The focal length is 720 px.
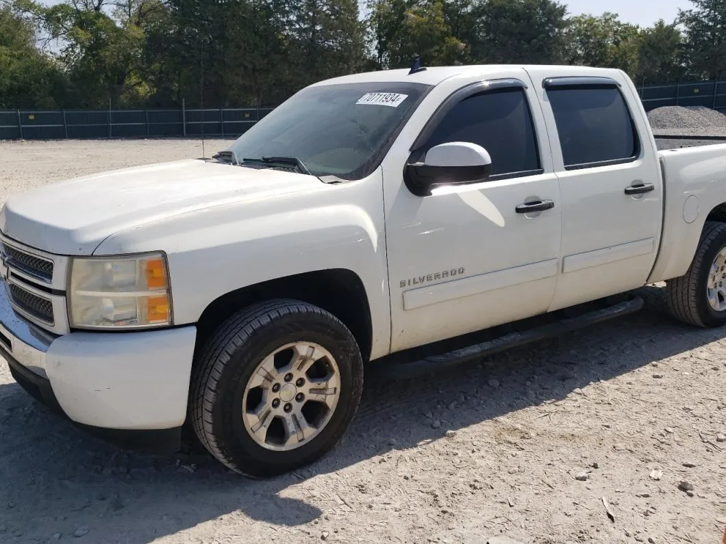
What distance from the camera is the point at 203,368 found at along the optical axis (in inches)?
127

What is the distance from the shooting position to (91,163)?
78.5 ft

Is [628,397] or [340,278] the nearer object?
[340,278]

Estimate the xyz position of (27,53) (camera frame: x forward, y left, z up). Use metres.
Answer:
(57.97, 26.67, 17.42)

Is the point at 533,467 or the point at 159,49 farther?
the point at 159,49

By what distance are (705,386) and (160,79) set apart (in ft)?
194

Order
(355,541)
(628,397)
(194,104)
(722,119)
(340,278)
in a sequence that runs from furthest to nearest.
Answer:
(194,104) > (722,119) > (628,397) > (340,278) > (355,541)

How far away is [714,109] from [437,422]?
155 feet

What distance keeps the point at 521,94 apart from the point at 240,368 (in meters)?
2.40

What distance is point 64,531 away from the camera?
3.11 metres

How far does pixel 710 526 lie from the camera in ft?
10.2

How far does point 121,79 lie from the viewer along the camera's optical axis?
61.2m

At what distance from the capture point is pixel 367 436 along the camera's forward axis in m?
3.95

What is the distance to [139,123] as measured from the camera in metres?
42.9

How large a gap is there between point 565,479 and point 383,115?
2.12m

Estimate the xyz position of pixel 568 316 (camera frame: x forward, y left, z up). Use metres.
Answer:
(4.82, -1.39, -0.30)

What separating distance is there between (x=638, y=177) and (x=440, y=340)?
1787mm

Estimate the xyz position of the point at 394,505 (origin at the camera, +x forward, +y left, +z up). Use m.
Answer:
(3.29, -0.14, -1.07)

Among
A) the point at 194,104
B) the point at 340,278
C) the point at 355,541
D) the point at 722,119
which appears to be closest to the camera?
the point at 355,541

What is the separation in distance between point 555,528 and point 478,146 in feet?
6.30

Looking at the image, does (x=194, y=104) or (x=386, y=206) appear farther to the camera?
(x=194, y=104)

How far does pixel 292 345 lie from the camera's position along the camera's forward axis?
3.36m

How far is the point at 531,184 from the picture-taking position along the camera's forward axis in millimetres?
4141
